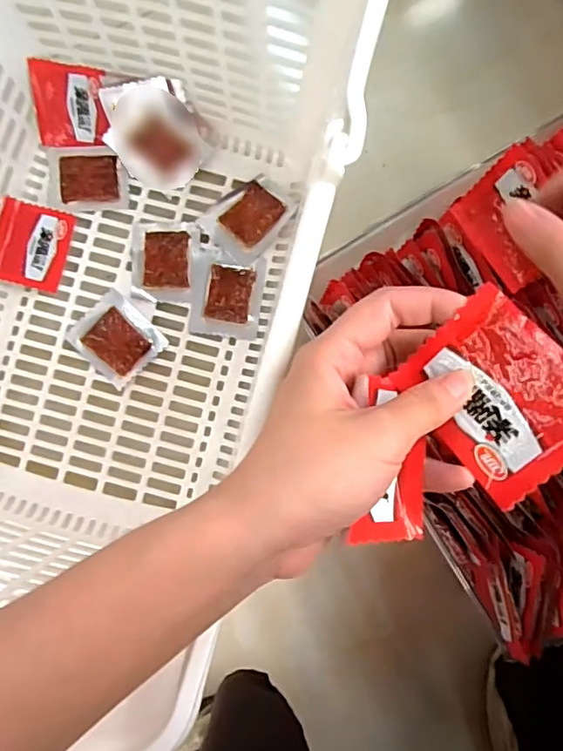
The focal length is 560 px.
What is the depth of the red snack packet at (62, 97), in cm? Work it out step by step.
Edges: (66, 63), (66, 148)
Actual span ≈ 7.1 cm
Span in the image = 148 - 63 = 85 px
Depth = focal length × actual span / span in the image = 560 × 7.1 / 85 = 46.8 cm
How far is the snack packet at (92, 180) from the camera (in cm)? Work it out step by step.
Edges: (48, 180), (128, 180)
Actual span ≈ 6.9 cm
Span in the image = 128 - 48 = 80 px
Depth = focal length × actual span / span in the image = 560 × 6.9 / 80 = 48.3 cm
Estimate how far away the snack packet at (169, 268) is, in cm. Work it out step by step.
Edges: (165, 223), (165, 302)
Actual span ≈ 6.9 cm
Span in the image = 302 - 223 = 79 px
Depth = focal length × actual span / span in the image = 560 × 6.9 / 79 = 48.9 cm
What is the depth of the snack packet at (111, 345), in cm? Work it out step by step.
Edges: (89, 312), (143, 368)
Actual span ≈ 6.6 cm
Span in the image = √((143 - 89)² + (368 - 312)²) = 78 px
Depth = focal length × actual span / span in the image = 560 × 6.6 / 78 = 47.4 cm
